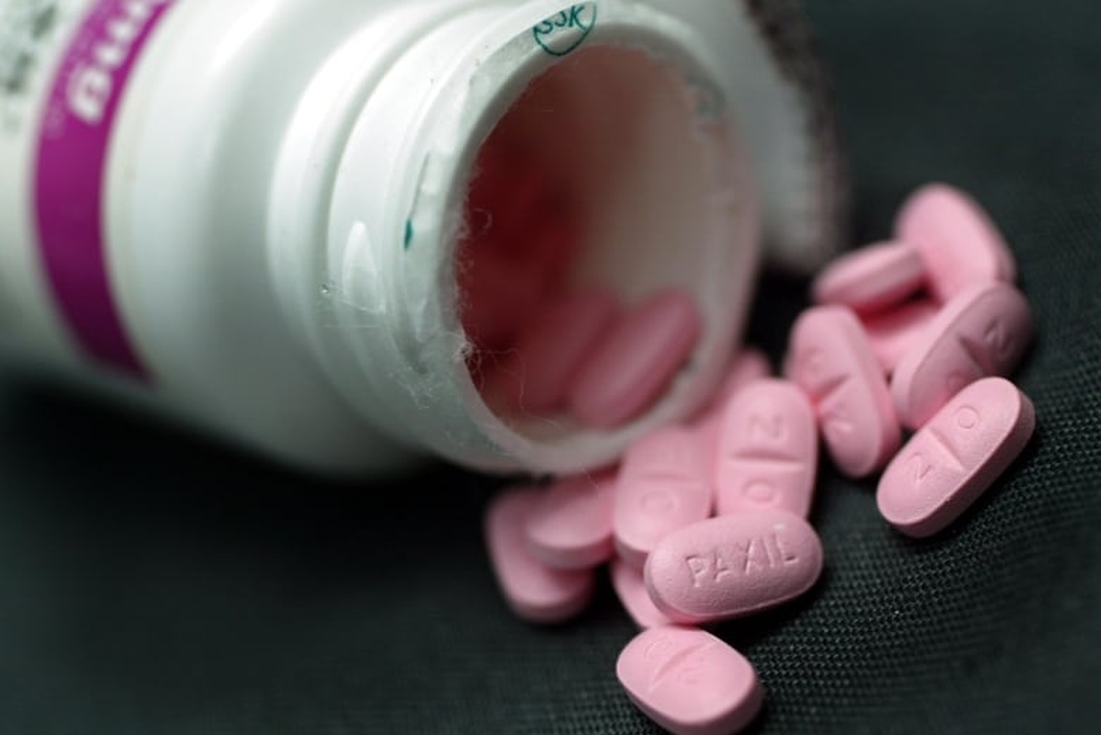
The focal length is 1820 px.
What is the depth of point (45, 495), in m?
0.151
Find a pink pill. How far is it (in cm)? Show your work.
Pixel: (844, 388)
Edge pixels: (815, 308), (875, 470)
Size in pixels = sqrt((875 - 815)**2 + (470 - 308)**2) = 173 px
Actual size ~ 1.2 cm
Distance from the camera = focal length * actual size / size in pixels = 1820 * 1.2 / 173 = 12.6 cm
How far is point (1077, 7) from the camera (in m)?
0.140
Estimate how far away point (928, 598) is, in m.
0.115
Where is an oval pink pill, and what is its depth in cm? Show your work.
Pixel: (733, 566)
Edge pixels: (647, 586), (820, 545)
Size in pixels = sqrt((820 - 647)**2 + (586 - 545)**2) = 178 px
Actual size ~ 1.1 cm
Distance from the camera = focal length * actual size / size in pixels = 1820 * 1.1 / 178 = 11.2 cm
